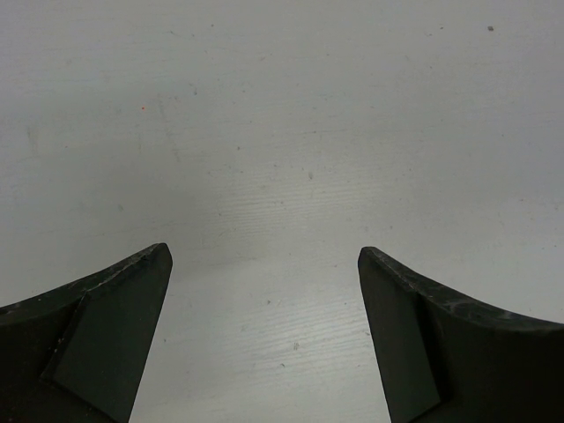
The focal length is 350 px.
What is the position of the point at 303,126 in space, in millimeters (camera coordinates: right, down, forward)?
(26, -82, 320)

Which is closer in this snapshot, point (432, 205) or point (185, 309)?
point (185, 309)

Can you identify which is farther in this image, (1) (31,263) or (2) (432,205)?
(2) (432,205)

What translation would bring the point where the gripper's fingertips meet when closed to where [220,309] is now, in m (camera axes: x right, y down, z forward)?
(-0.041, 0.064, 0.146)

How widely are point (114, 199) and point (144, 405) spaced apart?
172 millimetres

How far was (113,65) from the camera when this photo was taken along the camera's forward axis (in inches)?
11.87

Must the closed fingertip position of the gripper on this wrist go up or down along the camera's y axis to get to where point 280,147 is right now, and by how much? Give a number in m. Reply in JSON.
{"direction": "up", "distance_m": 0.078}

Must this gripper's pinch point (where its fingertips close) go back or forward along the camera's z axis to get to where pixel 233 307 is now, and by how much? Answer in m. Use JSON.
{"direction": "forward", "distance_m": 0.147}

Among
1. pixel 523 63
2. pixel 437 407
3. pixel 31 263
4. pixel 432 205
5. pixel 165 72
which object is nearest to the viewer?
pixel 437 407

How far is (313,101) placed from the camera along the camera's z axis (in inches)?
12.73

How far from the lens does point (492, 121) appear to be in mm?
347

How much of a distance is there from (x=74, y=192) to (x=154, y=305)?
8.01 inches

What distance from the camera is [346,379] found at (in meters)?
0.304

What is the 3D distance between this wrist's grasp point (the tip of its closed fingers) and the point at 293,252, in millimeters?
161

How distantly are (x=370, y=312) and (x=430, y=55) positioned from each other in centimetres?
31.3

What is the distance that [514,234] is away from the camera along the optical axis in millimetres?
339

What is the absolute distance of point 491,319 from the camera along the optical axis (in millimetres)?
70

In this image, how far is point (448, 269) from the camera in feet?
1.070

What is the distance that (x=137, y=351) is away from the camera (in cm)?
11.8

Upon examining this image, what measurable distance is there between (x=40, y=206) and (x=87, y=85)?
111mm

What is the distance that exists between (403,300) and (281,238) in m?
0.213

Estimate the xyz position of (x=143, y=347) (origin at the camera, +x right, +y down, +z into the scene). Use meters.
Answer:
(-0.047, 0.048, 0.123)

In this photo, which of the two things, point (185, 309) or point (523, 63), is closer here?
point (185, 309)

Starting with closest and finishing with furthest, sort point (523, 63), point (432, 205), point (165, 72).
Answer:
point (165, 72), point (432, 205), point (523, 63)

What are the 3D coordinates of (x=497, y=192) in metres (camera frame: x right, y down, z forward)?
(0.221, -0.022, 0.340)

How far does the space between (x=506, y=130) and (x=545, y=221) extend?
0.100 m

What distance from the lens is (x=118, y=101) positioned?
0.982ft
